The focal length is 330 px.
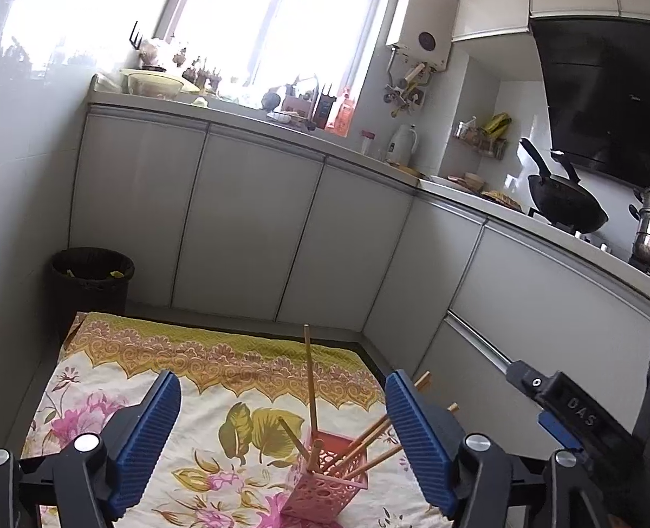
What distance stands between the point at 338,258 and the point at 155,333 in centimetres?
81.2

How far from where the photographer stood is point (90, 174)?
2.704ft

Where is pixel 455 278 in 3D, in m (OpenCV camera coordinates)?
(0.428, 0.041, 1.032)

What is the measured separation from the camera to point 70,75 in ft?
1.803

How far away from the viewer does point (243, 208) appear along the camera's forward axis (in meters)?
1.062

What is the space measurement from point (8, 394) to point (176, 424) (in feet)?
1.650

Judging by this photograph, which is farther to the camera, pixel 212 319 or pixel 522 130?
pixel 522 130

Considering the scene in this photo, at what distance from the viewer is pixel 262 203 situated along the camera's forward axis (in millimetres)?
1082

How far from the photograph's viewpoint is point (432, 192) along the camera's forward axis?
1.179 meters

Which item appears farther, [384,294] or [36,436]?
[384,294]

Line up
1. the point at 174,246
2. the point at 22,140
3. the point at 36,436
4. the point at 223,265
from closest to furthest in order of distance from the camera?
the point at 36,436 < the point at 22,140 < the point at 174,246 < the point at 223,265

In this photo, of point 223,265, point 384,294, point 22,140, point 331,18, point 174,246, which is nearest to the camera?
point 22,140

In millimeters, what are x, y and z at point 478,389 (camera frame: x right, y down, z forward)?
(455, 349, 852)

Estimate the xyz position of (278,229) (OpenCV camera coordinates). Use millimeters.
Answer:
(-159, -119, 1135)

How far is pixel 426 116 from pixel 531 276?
1.225m

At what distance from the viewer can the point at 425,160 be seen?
164.2 centimetres

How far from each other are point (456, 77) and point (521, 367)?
1749 millimetres

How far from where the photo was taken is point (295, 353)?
0.668 m

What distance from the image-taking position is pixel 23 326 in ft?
1.803

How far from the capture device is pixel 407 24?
137.7 centimetres

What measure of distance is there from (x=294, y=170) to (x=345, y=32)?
113.9 cm

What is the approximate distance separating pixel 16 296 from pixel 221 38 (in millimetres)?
1505

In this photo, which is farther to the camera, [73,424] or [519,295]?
[519,295]
